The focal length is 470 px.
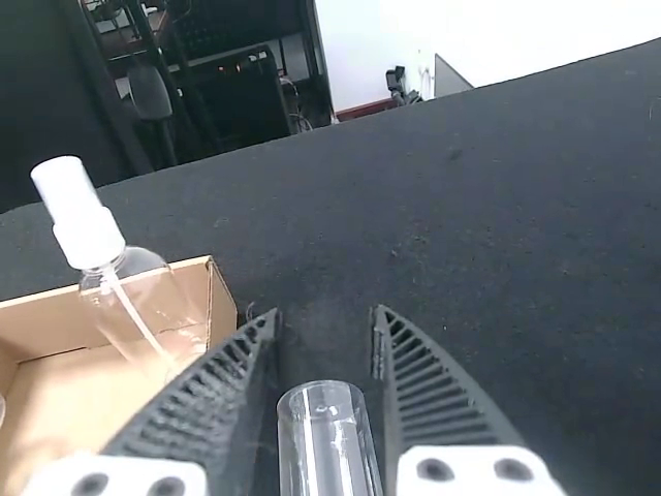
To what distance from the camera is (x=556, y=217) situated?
29.1 cm

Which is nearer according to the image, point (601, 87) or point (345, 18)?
point (601, 87)

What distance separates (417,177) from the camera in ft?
1.118

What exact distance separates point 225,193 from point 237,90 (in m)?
0.819

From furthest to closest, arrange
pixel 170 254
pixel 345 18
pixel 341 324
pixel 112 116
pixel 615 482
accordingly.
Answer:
pixel 345 18, pixel 112 116, pixel 170 254, pixel 341 324, pixel 615 482

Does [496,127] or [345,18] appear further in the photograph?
[345,18]

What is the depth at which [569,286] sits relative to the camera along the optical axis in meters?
0.254

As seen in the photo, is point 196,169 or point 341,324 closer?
point 341,324

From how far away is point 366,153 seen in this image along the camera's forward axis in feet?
1.224

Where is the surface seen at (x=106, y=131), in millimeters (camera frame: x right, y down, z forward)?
(-330, -170, 714)

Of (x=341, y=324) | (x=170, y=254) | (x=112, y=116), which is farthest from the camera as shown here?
(x=112, y=116)

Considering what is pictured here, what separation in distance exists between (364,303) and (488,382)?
3.14 inches

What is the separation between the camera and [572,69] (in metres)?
0.406

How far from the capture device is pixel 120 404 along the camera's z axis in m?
0.264

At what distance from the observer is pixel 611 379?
0.215 m

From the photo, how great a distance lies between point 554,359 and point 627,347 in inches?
1.35

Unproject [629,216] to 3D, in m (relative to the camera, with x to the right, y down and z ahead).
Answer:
(0.182, -0.016, 0.281)

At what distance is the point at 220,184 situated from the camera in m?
0.388

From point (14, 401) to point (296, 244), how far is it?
196 mm

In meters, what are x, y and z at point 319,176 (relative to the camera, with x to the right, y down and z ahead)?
(-0.004, -0.053, 0.366)

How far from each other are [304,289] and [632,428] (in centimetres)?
17.8

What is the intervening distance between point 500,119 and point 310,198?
165 mm

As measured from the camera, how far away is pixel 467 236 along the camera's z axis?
29.4 cm
